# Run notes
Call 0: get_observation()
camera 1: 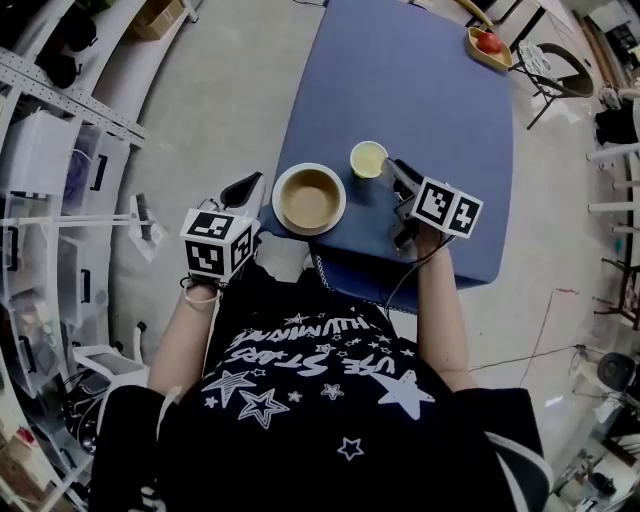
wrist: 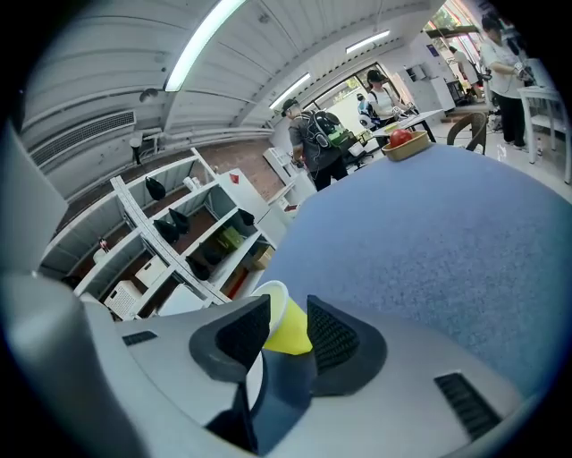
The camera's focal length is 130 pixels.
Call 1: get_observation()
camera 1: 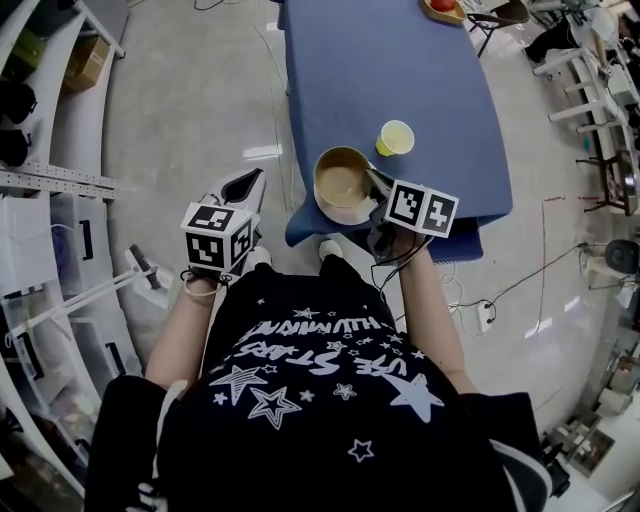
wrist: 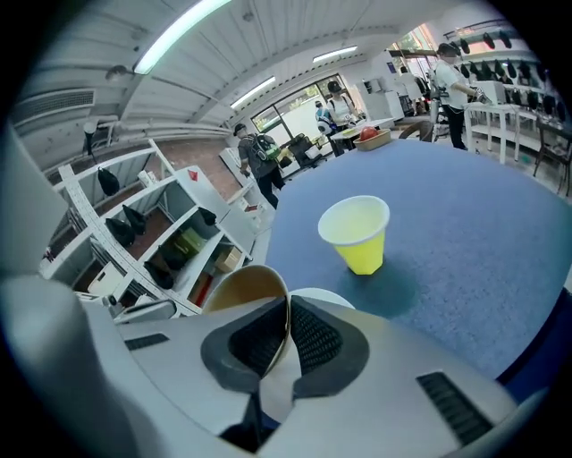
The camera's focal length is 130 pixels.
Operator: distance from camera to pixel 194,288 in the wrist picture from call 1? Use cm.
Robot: 142 cm
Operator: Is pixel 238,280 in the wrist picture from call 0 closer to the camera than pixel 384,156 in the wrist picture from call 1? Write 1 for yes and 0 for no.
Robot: 0
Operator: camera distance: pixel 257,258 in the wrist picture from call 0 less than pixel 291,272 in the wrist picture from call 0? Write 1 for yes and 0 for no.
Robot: 0
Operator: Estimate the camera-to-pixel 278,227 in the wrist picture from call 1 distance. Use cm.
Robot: 39 cm
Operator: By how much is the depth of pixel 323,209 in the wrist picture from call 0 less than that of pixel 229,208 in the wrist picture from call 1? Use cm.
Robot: 151 cm
